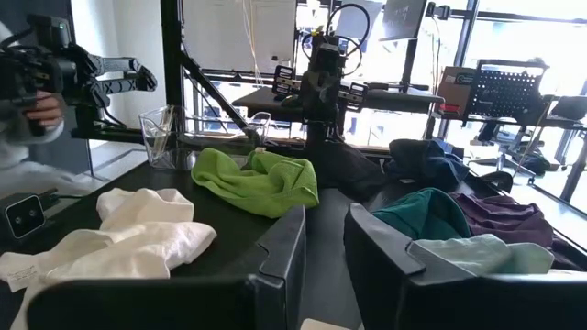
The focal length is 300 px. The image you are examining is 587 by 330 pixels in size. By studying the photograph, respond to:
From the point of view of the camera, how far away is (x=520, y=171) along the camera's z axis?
299.9 centimetres

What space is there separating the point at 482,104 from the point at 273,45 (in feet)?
6.12

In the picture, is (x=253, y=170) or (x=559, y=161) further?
(x=559, y=161)

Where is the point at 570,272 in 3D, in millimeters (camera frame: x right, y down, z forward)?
(358, 141, 390)

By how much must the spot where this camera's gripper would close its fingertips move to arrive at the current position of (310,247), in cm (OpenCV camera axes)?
(0.7, 9.2, 29.7)

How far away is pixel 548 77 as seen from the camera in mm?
2038

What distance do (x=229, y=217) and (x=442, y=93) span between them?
2.18 meters

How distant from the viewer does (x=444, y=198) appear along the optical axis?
16.84 inches

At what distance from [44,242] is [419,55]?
5.108 ft

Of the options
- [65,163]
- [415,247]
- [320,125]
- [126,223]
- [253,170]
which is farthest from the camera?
[65,163]

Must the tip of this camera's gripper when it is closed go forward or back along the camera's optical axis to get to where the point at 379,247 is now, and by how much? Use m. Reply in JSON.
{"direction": "back", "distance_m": 0.038}

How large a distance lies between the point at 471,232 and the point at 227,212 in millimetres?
360

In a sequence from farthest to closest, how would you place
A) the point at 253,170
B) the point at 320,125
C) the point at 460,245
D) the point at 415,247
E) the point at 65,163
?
the point at 65,163, the point at 320,125, the point at 253,170, the point at 460,245, the point at 415,247

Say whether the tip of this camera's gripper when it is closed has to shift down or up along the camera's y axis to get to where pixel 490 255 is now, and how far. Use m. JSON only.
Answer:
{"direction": "down", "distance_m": 0.065}

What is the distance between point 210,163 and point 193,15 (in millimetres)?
2946

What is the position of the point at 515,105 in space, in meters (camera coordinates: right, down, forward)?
(1.543, -0.425, 2.090)

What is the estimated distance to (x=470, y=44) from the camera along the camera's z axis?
3.03 meters

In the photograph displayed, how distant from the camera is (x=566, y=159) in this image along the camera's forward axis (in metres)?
2.97

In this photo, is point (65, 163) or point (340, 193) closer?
point (340, 193)

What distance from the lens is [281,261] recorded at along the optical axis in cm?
6.4

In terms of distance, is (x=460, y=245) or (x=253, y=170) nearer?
(x=460, y=245)

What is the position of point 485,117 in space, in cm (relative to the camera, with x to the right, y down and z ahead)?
(137.0, -35.1, 215.9)

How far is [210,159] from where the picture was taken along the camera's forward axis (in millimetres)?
568

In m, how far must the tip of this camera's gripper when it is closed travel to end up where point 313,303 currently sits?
0.24

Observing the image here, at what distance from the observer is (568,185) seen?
8.803ft

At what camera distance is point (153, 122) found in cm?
67.6

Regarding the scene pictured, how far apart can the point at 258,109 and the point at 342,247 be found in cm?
82.3
